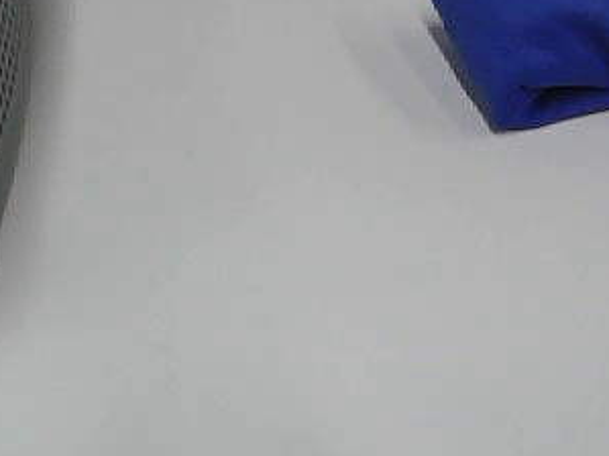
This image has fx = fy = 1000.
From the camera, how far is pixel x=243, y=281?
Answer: 480 millimetres
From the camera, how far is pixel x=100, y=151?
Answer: 542 millimetres
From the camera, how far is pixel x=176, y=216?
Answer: 509 millimetres
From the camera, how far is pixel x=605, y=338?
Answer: 461 millimetres
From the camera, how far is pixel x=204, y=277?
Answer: 482 millimetres
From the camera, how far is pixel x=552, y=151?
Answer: 549 millimetres
